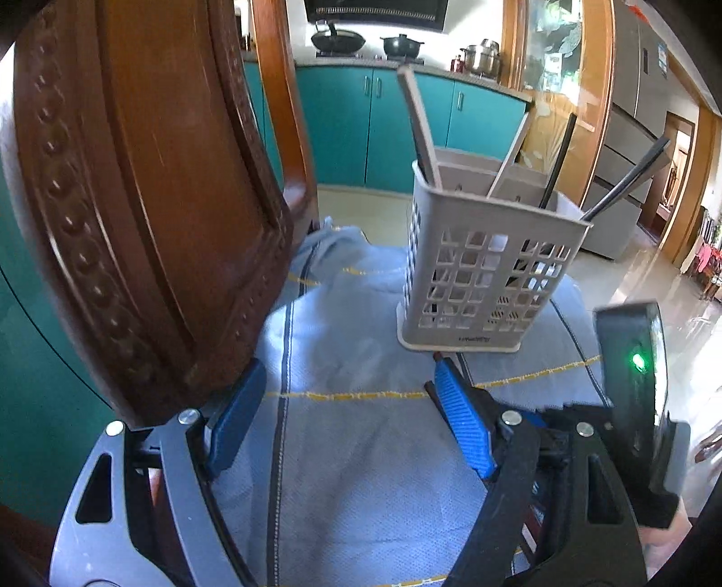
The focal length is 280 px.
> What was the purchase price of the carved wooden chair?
The photo cannot show its price.
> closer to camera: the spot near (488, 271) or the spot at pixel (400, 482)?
spot at pixel (400, 482)
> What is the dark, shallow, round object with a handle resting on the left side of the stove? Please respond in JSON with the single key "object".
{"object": "frying pan"}
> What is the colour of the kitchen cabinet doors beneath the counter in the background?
Teal
